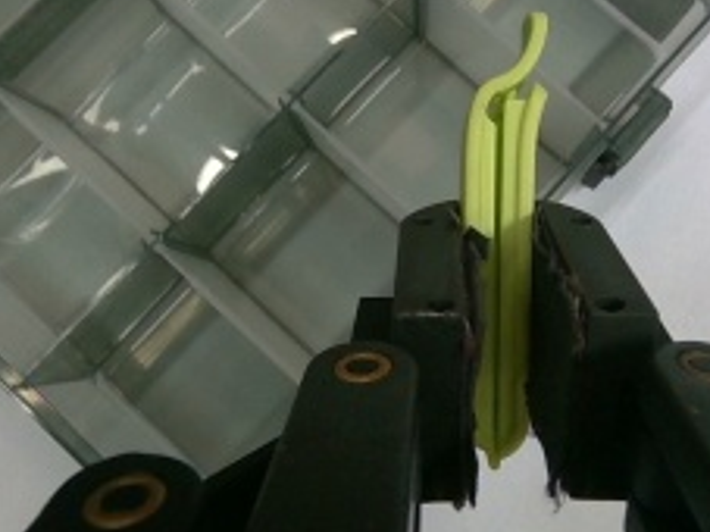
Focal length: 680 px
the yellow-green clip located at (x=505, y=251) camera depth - 8.8 centimeters
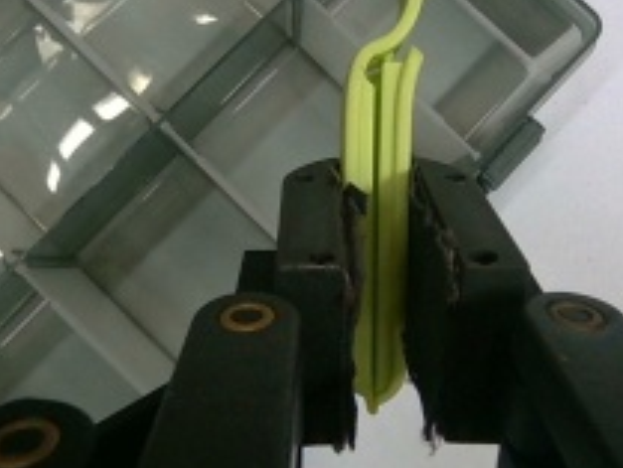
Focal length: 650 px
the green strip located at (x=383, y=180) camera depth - 8.9 centimeters
